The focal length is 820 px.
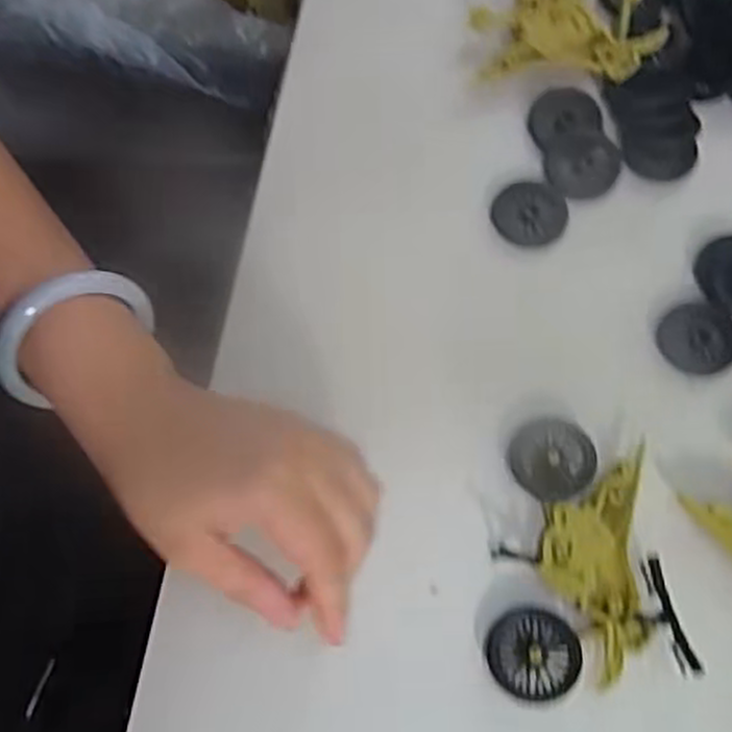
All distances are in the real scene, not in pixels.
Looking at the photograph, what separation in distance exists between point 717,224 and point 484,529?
0.19m

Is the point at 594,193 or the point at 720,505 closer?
the point at 720,505

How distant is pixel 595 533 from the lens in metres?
0.36

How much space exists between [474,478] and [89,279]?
0.19 metres

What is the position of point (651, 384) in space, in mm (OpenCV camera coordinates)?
(134, 8, 393)

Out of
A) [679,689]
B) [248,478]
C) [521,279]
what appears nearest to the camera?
[248,478]

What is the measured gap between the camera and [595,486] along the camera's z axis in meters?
0.37

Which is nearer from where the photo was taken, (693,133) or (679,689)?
(679,689)

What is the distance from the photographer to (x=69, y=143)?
2.135 feet

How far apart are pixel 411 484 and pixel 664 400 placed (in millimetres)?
125

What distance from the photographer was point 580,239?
16.36 inches

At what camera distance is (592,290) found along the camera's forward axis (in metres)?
0.41

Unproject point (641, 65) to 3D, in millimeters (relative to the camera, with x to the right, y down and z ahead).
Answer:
(144, -157, 431)

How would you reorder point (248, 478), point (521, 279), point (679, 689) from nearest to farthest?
1. point (248, 478)
2. point (679, 689)
3. point (521, 279)

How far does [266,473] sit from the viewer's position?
11.16 inches

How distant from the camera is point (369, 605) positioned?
36.2 cm

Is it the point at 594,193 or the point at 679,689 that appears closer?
the point at 679,689

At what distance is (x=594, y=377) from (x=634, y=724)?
0.15 metres

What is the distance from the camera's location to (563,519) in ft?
1.21

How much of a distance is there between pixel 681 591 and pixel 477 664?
0.301ft

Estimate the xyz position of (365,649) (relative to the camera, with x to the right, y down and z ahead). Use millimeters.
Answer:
(-1, 121, 357)

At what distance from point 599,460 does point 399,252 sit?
5.45 inches

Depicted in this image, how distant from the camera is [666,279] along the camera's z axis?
0.41 metres
